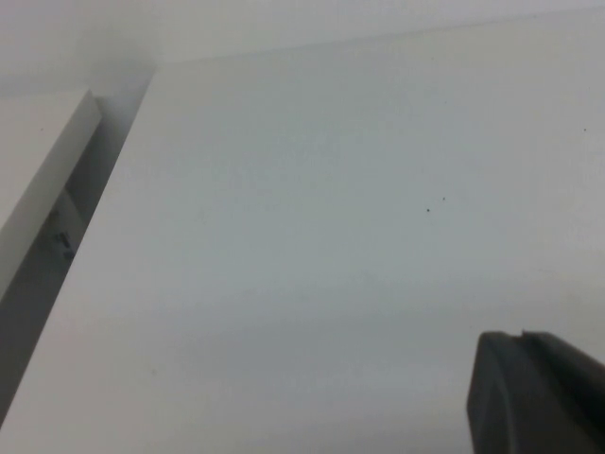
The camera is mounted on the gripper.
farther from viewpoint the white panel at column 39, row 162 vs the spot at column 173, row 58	the spot at column 173, row 58
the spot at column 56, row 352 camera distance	12.8 in
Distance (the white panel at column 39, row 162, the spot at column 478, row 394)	18.6 in
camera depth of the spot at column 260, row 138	18.3 in
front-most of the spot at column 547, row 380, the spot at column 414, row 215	the spot at column 547, row 380
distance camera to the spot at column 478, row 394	4.5 in
